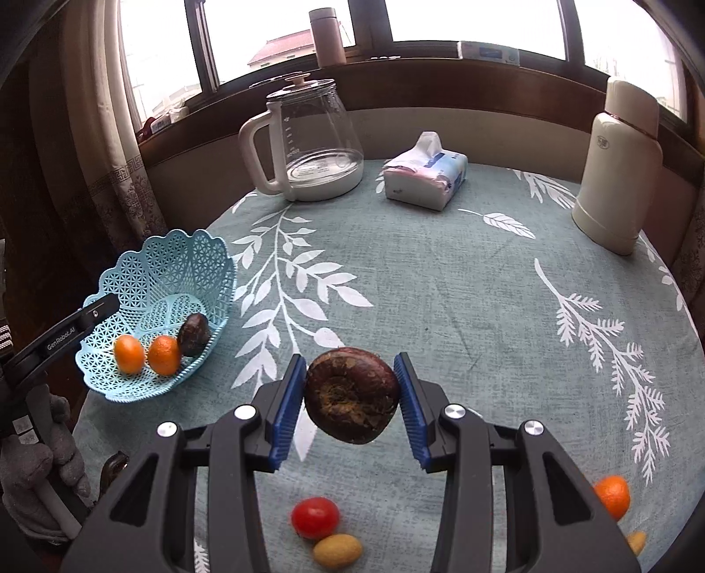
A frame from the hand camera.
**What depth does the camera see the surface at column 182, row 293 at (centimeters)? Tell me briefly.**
About 29.1 cm from the camera.

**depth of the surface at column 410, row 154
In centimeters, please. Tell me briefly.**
Roughly 38.0 cm.

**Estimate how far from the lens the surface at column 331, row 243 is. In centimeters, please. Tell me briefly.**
Close to 32.0 cm.

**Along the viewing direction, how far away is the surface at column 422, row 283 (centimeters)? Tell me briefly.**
About 25.8 cm from the camera.

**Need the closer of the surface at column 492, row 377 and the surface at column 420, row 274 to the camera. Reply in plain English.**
The surface at column 492, row 377, by the look of it.

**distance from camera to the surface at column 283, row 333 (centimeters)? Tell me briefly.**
Approximately 24.2 cm.

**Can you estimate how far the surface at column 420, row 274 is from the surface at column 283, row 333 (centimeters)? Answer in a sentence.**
It's about 14.4 cm.

